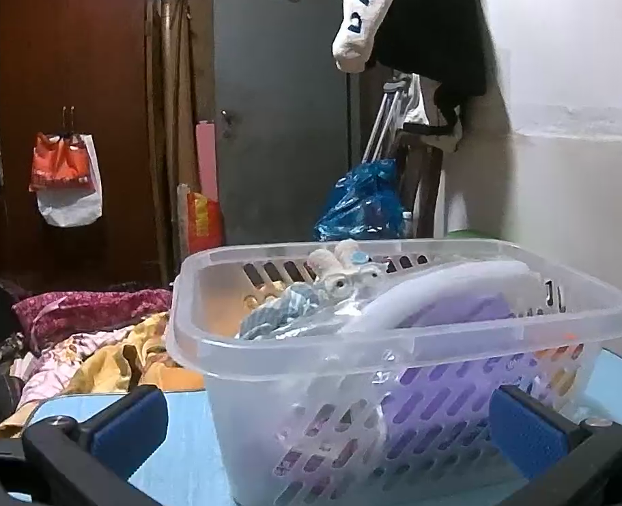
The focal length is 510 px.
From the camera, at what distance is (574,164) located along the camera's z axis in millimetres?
1065

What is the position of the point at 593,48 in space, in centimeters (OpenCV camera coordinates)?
(62.1, -46.3, 94.1)

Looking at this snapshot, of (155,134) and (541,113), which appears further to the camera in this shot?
(155,134)

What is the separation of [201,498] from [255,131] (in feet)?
8.403

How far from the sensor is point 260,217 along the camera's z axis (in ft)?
9.231

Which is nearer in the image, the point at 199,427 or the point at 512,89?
the point at 199,427

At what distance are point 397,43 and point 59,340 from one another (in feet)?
3.861

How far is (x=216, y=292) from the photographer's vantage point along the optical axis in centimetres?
38.1

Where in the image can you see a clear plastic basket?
[399,336]

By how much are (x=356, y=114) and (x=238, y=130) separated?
67.7 cm

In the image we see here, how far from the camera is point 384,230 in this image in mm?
1689

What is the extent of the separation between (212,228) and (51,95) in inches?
43.19

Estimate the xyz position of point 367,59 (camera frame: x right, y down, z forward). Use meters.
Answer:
(0.149, -0.521, 1.301)

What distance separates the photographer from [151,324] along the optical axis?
122.2cm

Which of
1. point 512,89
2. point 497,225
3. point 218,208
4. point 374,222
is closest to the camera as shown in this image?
point 512,89

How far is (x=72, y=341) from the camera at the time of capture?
3.728 feet

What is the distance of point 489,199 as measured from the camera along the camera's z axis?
4.779 ft

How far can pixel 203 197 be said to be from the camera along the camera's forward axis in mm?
2651
